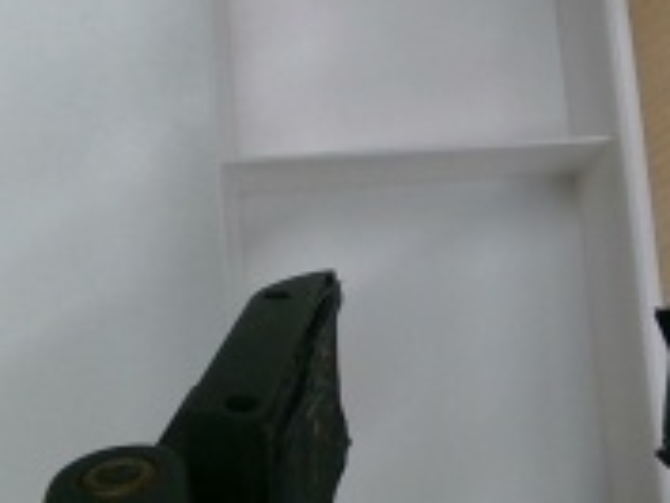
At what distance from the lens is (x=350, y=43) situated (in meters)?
0.18

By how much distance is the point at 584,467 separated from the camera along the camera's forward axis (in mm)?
169

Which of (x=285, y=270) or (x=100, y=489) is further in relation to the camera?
(x=285, y=270)

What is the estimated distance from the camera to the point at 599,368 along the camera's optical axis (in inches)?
6.71

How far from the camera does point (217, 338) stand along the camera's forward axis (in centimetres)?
17.5

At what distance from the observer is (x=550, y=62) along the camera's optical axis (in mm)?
183

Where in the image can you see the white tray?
[395, 130]

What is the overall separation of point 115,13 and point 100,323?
0.07 m

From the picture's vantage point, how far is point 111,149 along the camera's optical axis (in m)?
0.18

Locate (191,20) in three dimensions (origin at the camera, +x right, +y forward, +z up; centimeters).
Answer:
(-3.0, 18.6, 5.0)

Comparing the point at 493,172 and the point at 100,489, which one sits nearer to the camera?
the point at 100,489

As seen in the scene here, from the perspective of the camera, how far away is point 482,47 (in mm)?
184

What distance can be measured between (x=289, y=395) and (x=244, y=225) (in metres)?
0.10

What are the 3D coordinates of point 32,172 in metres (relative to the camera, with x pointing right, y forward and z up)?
(-0.062, 0.182, 0.016)

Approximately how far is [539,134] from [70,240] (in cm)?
10.3

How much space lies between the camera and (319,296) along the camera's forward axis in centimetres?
10.0

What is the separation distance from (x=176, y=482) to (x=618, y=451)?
0.12 meters
